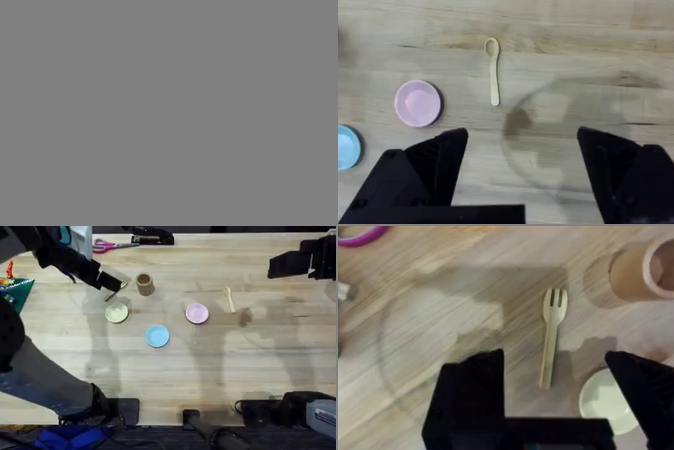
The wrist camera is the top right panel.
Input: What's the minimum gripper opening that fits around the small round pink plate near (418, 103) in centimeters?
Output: 8.3 centimeters
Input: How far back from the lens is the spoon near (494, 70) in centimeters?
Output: 40.1 centimeters
